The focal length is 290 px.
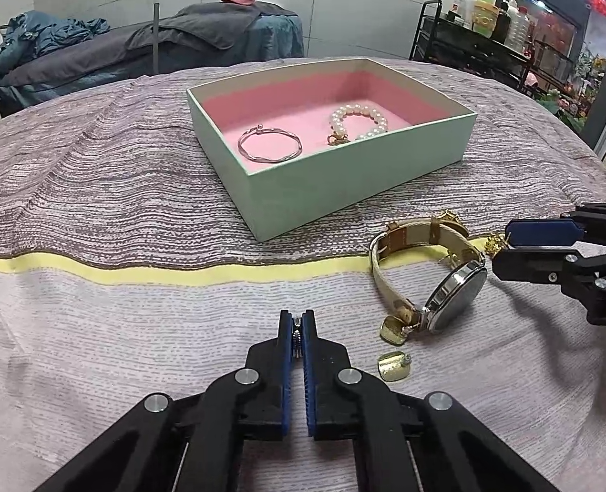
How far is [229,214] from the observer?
17.8cm

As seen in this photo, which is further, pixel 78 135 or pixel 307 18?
pixel 307 18

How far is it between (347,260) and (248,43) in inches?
32.43

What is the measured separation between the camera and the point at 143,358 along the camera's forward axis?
109 millimetres

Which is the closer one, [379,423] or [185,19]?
[379,423]

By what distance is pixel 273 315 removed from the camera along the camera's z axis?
0.136 m

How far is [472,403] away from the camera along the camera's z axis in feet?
0.331

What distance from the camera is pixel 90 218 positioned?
0.526 ft

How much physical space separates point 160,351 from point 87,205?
0.130 metres

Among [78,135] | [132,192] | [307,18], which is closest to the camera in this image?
[132,192]

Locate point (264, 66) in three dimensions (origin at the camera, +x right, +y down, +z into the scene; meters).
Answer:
(-0.056, -0.273, 0.384)

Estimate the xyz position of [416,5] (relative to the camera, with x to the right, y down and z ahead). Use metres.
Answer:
(0.515, -1.064, 0.898)

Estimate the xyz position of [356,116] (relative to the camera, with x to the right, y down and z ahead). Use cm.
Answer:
(5.5, -13.0, 27.2)

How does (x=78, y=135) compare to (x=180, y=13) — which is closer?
(x=78, y=135)

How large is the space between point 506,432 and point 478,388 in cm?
2.8

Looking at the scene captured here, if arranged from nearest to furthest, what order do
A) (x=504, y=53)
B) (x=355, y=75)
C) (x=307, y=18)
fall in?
(x=355, y=75), (x=504, y=53), (x=307, y=18)

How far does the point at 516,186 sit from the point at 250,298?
24.6cm

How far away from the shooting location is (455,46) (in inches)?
25.58

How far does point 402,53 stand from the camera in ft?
3.605

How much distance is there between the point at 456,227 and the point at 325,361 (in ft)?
0.404

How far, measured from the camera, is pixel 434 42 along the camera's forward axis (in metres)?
0.668

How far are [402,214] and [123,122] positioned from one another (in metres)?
0.287

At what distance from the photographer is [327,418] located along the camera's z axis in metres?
0.068
